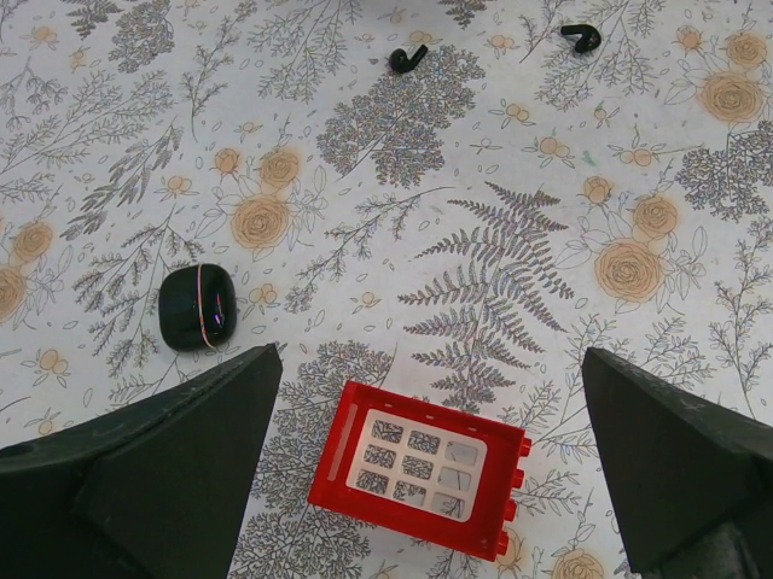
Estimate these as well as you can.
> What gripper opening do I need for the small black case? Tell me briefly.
44 mm wide.
